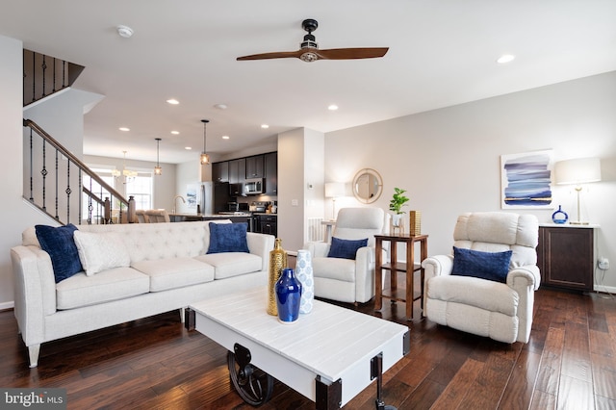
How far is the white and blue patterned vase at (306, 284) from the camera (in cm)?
176.0
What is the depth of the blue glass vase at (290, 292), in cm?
160.3
